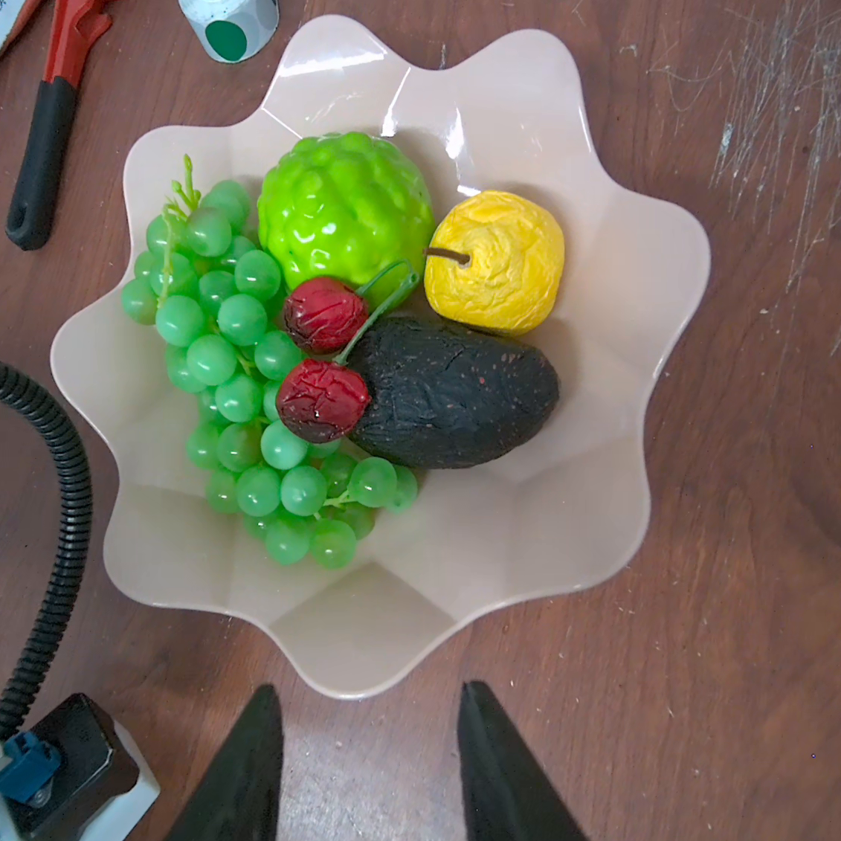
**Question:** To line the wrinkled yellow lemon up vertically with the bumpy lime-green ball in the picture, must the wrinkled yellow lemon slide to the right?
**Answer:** no

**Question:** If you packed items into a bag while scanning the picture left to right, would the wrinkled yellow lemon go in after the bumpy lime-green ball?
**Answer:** yes

